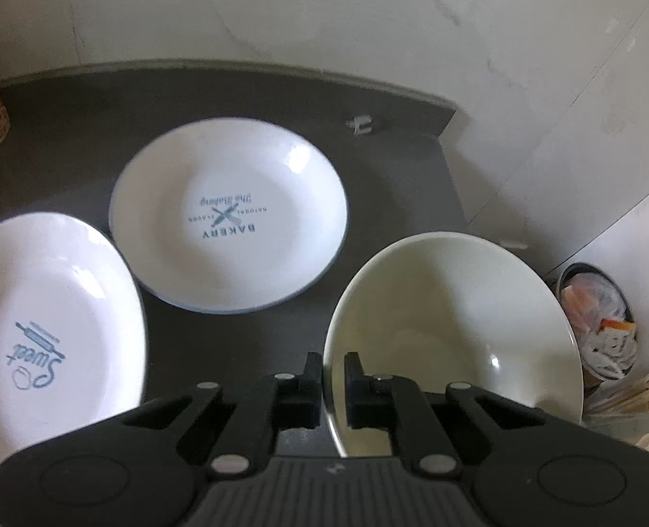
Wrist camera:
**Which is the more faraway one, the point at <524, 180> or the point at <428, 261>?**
Between the point at <428, 261> and the point at <524, 180>, the one that lies farther from the camera is the point at <524, 180>.

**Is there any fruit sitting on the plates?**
No, they're empty.

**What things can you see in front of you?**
Two plates, a bowl, a counter, a bin and gripper jaws

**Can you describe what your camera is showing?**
My black gripper is at the edge of a white bowl on a dark grey counter, with two printed white plates beside it and a bin of rubbish off to the right.

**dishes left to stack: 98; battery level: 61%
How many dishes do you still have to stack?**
98 dishes

